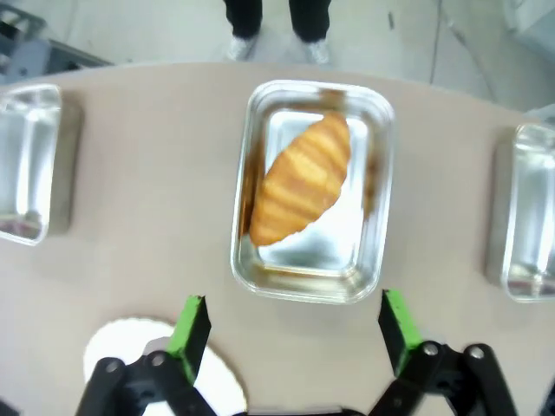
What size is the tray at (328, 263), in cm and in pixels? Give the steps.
True size ≈ 18.5 cm
Opposite edges: (302, 300), (324, 83)
Size in the image = √((324 - 302)² + (300 - 83)²) = 218 px
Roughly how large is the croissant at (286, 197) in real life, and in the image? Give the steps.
True size ≈ 12.9 cm
Opposite edges: (250, 235), (348, 136)
Size in the image = √((348 - 250)² + (235 - 136)²) = 139 px
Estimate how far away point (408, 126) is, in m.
0.297
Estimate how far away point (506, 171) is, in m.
0.259
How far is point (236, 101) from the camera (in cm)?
30.7
